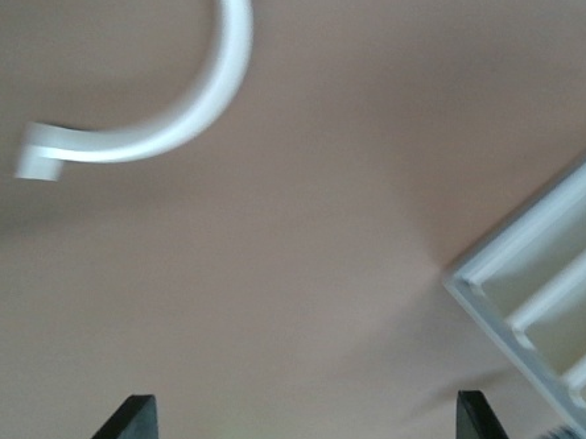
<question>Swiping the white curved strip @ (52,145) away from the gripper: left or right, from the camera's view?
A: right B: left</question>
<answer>B</answer>
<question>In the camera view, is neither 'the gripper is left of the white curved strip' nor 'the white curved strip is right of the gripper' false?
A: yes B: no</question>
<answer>B</answer>
